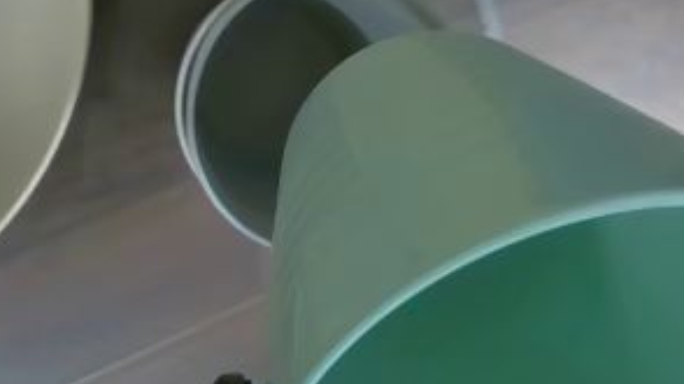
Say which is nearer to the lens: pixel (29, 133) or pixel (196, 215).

Pixel (29, 133).

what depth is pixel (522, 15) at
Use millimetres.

330 millimetres.

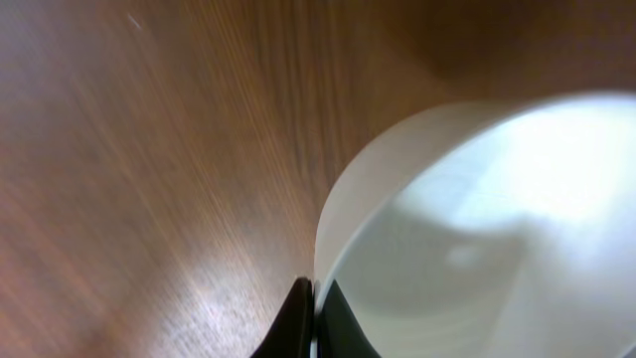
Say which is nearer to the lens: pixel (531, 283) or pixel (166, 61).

Pixel (531, 283).

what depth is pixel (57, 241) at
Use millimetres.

215 millimetres.

